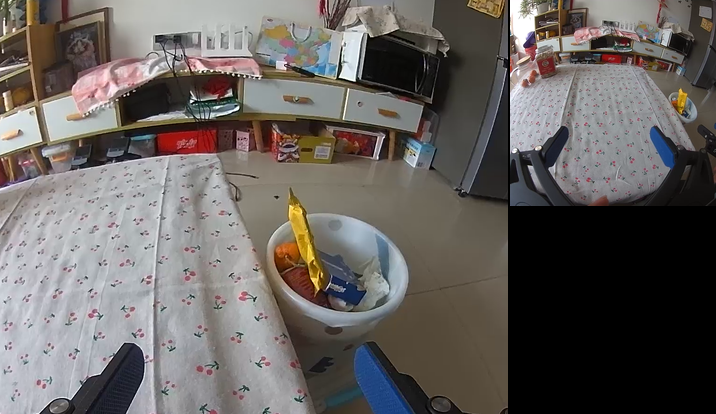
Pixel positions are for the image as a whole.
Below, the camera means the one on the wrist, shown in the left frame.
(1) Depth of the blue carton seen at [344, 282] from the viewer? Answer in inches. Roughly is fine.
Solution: roughly 13 inches
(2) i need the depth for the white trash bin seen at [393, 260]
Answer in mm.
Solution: roughly 356 millimeters
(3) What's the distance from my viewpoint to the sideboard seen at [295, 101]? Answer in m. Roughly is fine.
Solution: roughly 1.25 meters
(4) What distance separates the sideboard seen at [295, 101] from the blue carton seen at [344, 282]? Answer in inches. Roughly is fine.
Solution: roughly 43 inches
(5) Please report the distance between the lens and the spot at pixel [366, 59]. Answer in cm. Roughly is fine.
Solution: roughly 113 centimeters
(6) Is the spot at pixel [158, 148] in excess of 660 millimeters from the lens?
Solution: yep
